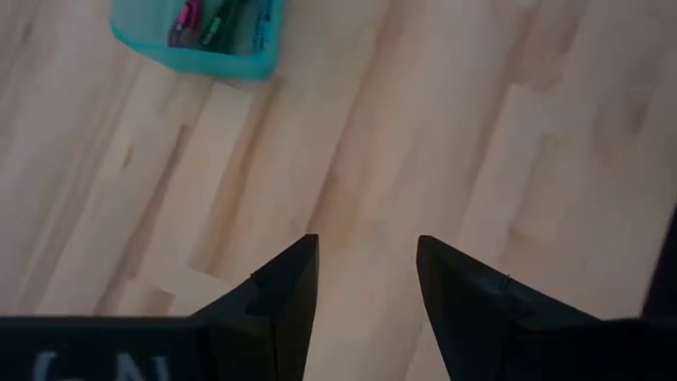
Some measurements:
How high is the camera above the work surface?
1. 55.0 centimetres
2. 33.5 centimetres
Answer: 2
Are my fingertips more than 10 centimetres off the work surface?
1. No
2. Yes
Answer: 2
